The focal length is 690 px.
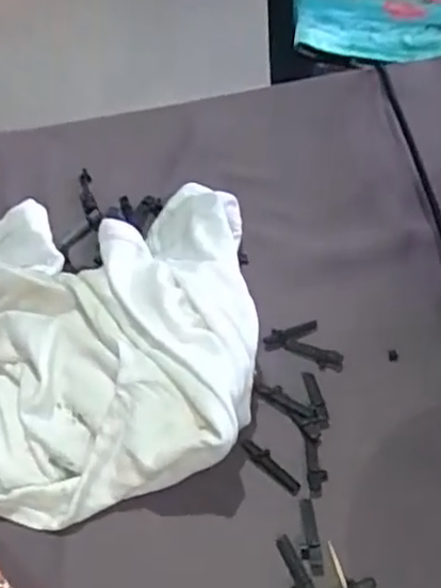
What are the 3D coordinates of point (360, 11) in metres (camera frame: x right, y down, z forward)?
(0.189, -0.375, 0.955)

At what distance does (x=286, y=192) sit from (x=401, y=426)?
201mm

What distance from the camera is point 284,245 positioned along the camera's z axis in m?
0.45

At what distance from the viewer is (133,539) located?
32.2 centimetres

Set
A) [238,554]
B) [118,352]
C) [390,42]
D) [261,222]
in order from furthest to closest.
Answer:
[390,42], [261,222], [118,352], [238,554]

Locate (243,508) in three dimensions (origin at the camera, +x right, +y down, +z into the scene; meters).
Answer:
(0.011, 0.105, 0.327)

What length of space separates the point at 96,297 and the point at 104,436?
3.03 inches

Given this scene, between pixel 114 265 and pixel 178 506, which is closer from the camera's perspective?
pixel 178 506

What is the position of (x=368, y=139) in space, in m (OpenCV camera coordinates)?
(0.104, -0.108, 0.489)

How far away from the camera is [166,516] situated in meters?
0.33

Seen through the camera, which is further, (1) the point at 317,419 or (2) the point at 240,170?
(2) the point at 240,170

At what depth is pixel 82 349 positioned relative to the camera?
36.0cm

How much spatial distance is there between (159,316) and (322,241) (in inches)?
5.97

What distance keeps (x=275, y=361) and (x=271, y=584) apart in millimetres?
127

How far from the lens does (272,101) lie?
1.808ft

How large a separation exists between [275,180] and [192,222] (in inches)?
4.26

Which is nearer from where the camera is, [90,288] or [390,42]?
[90,288]

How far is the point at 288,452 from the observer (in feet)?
1.12

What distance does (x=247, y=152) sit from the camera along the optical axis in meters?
0.52

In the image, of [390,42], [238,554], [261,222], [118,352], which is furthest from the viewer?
[390,42]

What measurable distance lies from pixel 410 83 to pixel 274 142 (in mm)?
125

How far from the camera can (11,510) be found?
33.4 centimetres

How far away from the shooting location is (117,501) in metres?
0.33
